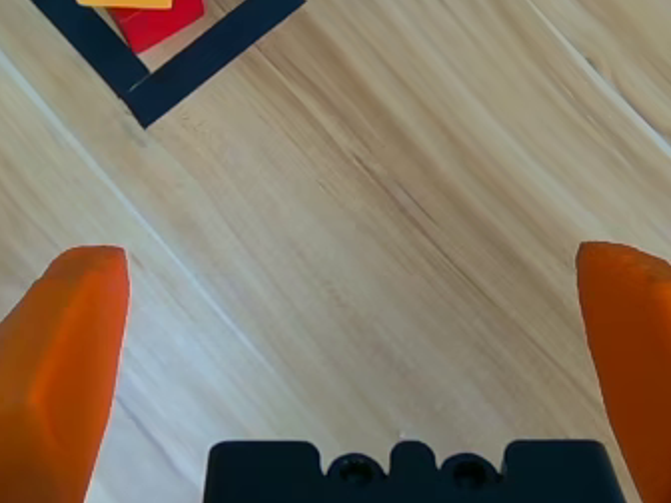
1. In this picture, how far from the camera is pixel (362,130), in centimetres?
38 cm
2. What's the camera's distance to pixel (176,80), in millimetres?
376 mm
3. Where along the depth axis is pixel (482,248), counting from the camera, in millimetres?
377 mm
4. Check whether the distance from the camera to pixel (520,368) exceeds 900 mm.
Nope
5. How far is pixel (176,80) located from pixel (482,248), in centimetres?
17 cm
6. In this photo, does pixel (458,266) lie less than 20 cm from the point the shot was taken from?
Nope
